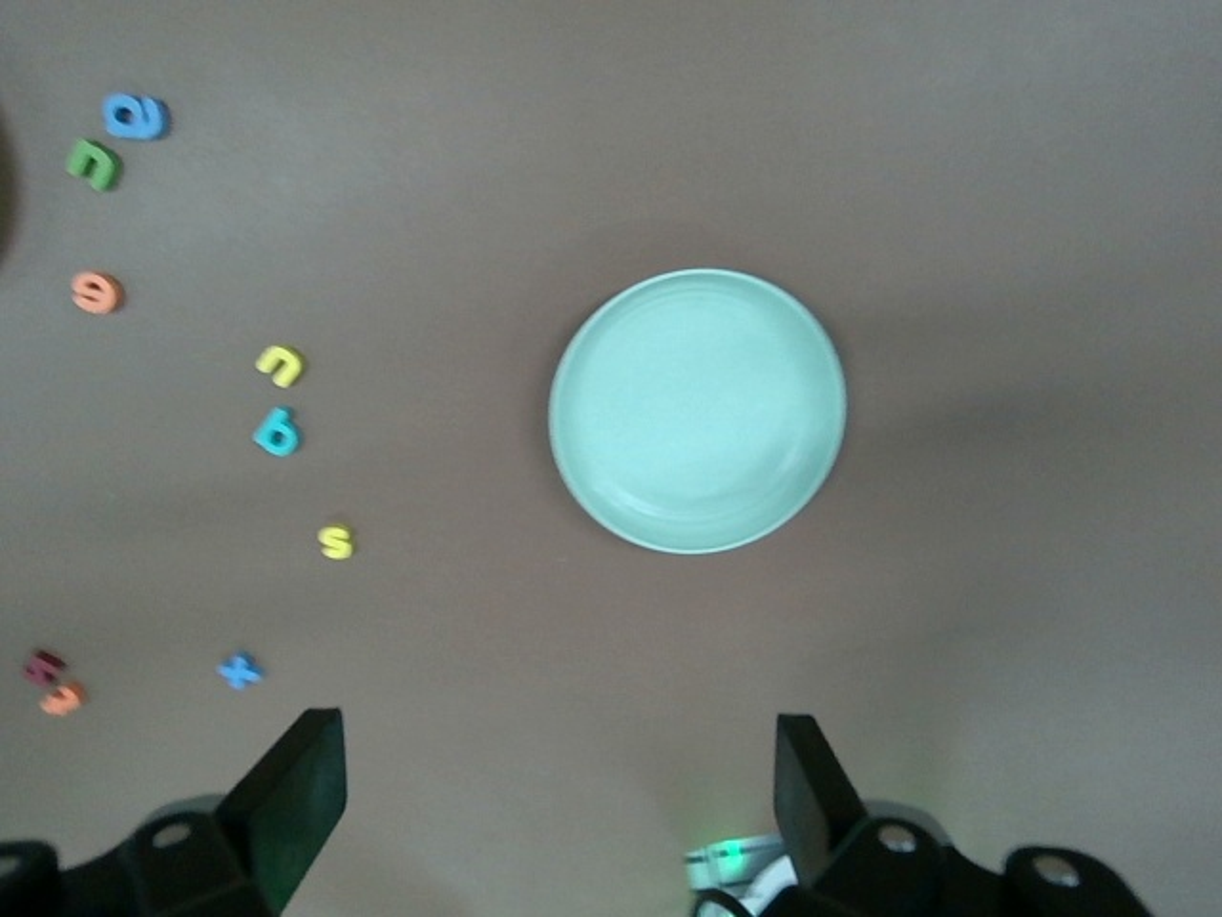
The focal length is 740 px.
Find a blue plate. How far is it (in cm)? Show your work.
Location: (697, 419)
Endpoints: (550, 411), (844, 411)
Span in the image = 844 - 550 = 294 px
Actual span ≈ 20.0 cm
Distance = focal length × actual span / span in the image = 740 × 20.0 / 294 = 50.3 cm
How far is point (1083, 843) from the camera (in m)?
0.66
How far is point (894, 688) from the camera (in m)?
0.60
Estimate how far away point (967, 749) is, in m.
0.63
